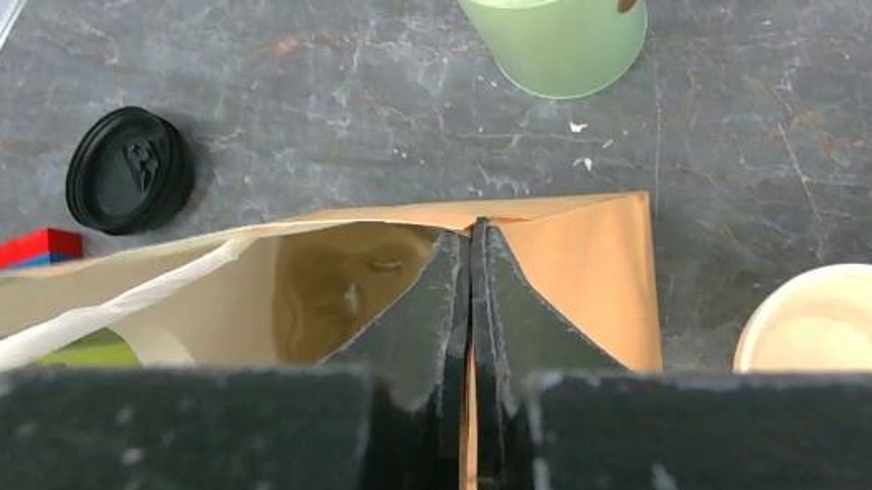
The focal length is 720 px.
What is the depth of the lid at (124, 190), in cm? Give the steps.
Physical span ≈ 8.9 cm
Edges: (110, 233), (152, 115)
Apparent span = √((152 - 110)² + (233 - 115)²) = 125 px
Distance = focal length × physical span / apparent span = 720 × 8.9 / 125 = 51.3 cm
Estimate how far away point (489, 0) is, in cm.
34.2
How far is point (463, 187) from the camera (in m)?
0.473
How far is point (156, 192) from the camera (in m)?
0.493
